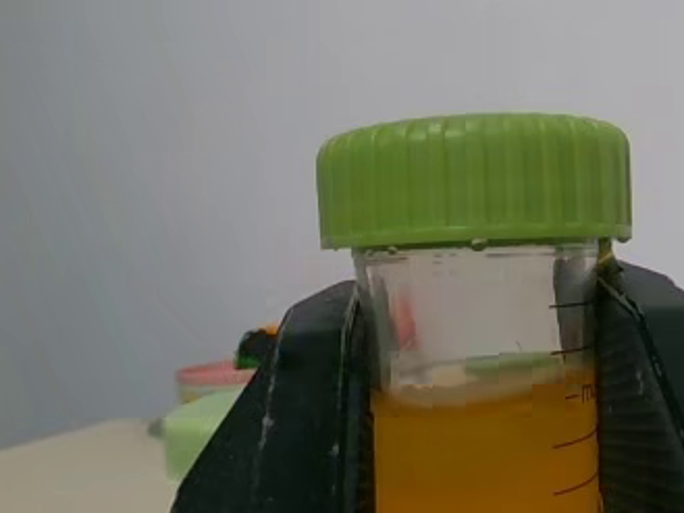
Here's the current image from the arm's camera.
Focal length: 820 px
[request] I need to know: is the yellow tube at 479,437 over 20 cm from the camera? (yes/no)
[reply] no
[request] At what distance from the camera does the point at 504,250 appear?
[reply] ~8 cm
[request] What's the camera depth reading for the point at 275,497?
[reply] ~6 cm
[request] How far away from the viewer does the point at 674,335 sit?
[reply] ~7 cm
